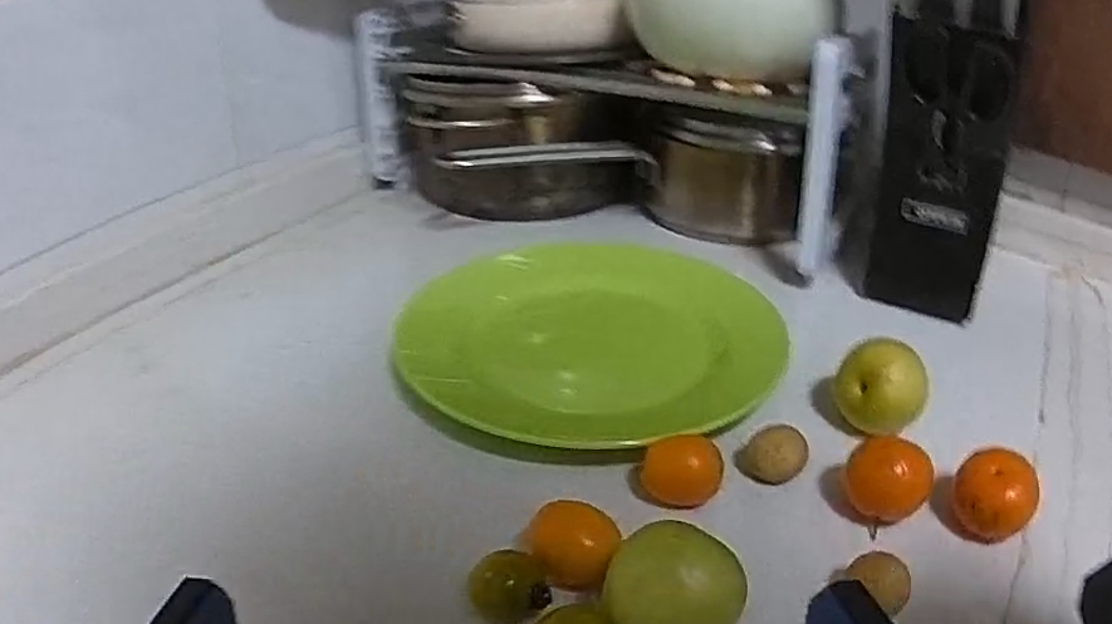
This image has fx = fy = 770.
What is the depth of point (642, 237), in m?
0.593
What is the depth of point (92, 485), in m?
0.355
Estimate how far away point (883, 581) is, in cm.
26.4
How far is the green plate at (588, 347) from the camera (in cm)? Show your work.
Physical size ≈ 21.9 cm
Edge pixels: (393, 347), (788, 347)
Size in pixels = 788 - 393 = 395 px
Distance = focal length · physical size / size in pixels = 770 · 21.9 / 395 = 42.7 cm
